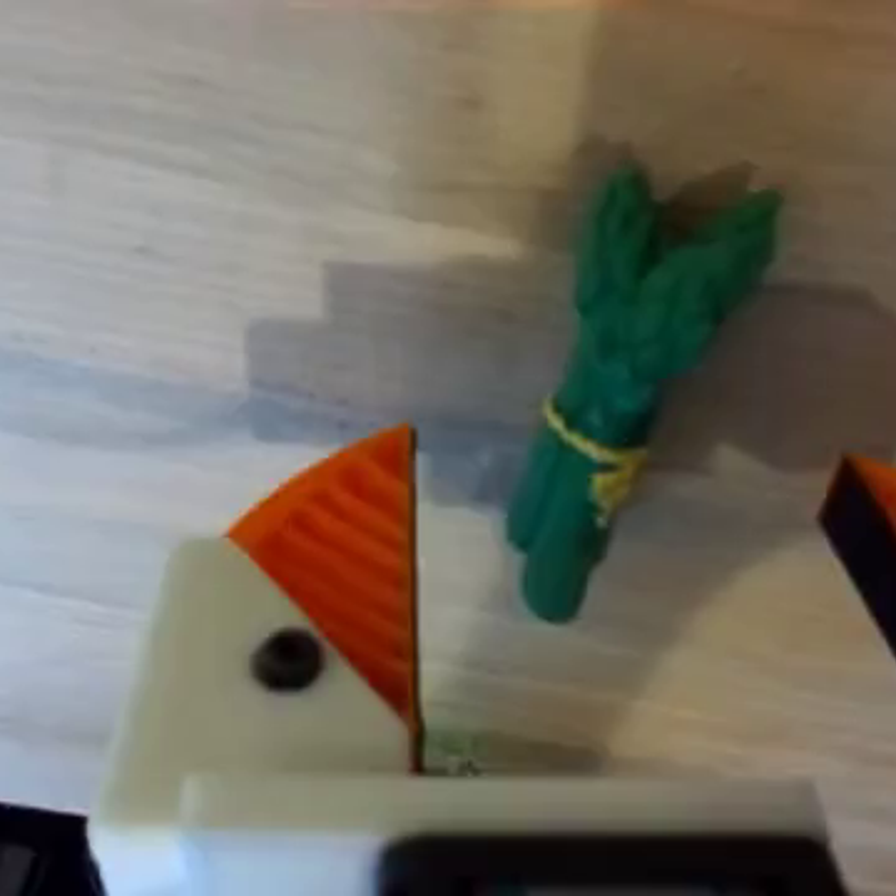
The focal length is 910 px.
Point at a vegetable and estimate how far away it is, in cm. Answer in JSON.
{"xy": [630, 384], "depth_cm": 17.2}
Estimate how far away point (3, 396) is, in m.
0.216
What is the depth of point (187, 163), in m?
0.176
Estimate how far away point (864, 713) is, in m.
0.267
